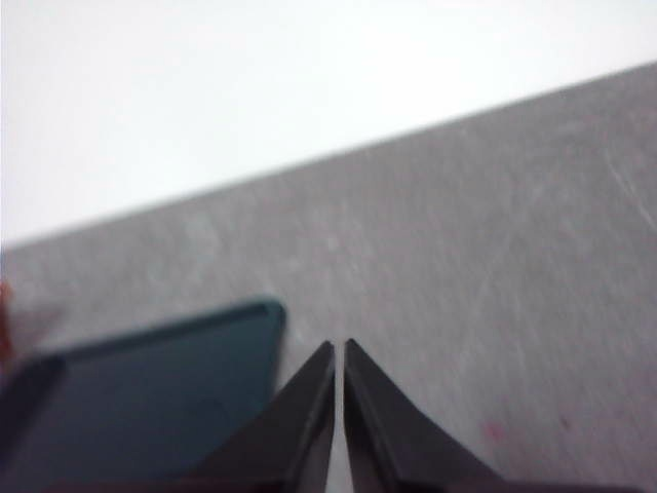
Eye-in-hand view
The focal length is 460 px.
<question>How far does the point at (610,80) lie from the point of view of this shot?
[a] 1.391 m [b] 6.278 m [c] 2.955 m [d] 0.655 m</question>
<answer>[d] 0.655 m</answer>
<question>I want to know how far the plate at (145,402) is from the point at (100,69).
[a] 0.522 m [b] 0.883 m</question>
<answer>[a] 0.522 m</answer>
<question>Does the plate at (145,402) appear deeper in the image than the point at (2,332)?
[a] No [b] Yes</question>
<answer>[a] No</answer>
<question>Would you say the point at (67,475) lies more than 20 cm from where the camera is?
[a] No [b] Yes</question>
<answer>[b] Yes</answer>
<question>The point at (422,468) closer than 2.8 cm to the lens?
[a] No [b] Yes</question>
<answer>[a] No</answer>
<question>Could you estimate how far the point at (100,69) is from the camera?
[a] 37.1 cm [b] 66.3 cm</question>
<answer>[b] 66.3 cm</answer>
